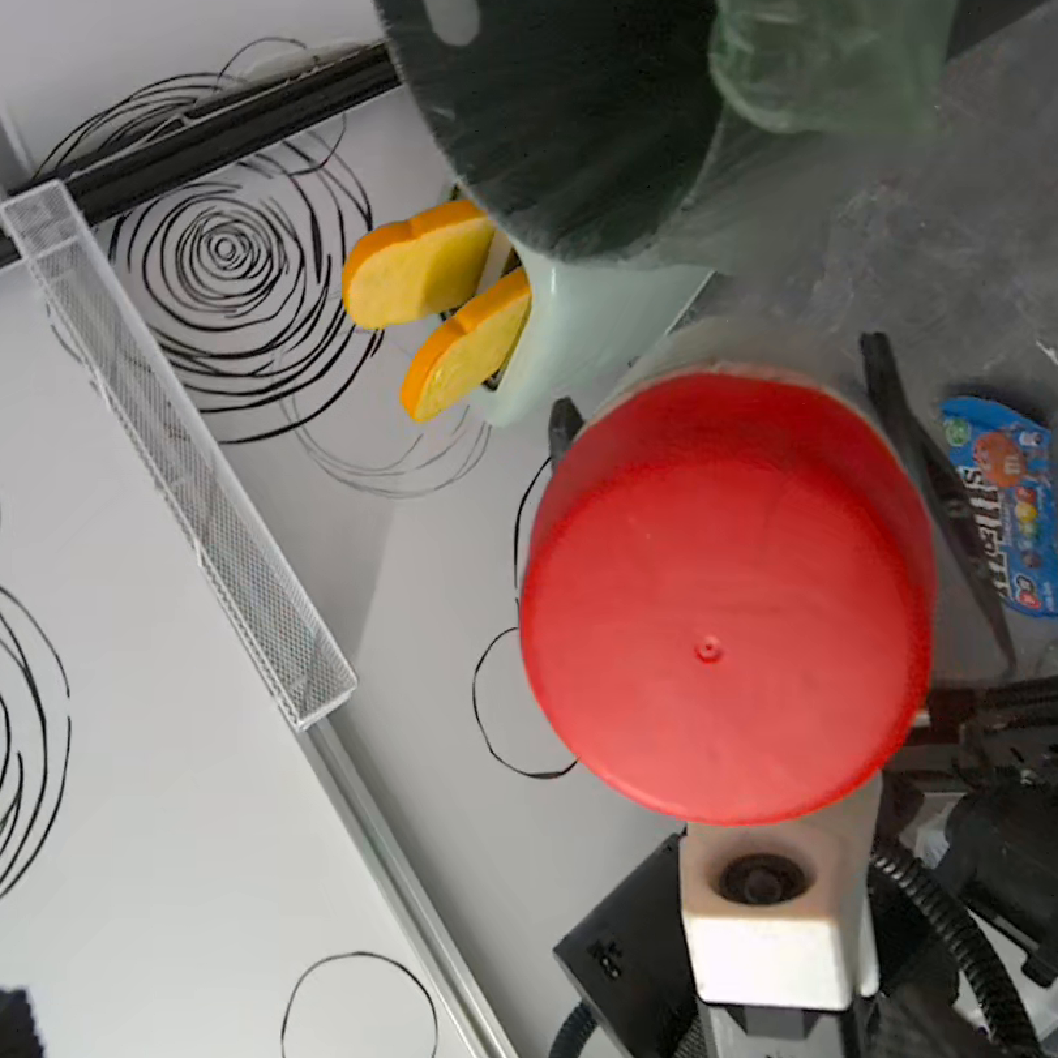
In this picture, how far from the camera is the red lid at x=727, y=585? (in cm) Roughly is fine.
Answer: Depth: 13 cm.
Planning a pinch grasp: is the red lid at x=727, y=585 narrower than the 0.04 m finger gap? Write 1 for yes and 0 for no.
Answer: 0
